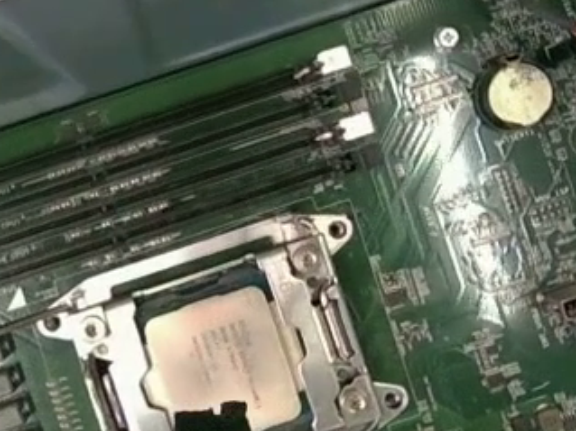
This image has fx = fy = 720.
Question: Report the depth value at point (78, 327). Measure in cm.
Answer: 21.7

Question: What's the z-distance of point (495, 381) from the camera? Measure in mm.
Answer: 239

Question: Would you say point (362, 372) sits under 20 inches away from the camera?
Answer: Yes

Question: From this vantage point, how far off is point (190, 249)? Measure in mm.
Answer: 223

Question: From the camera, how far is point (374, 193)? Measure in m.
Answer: 0.232

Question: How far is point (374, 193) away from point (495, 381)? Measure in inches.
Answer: 2.7

